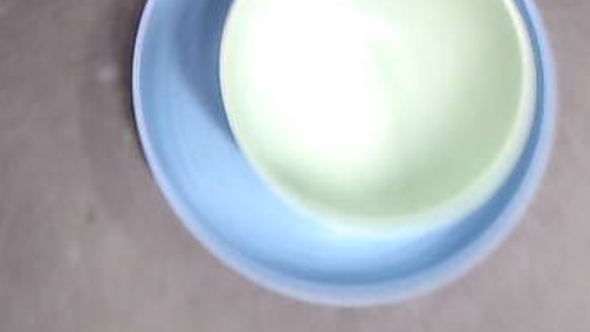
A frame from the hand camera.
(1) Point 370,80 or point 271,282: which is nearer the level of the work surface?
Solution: The one that's lower is point 370,80.
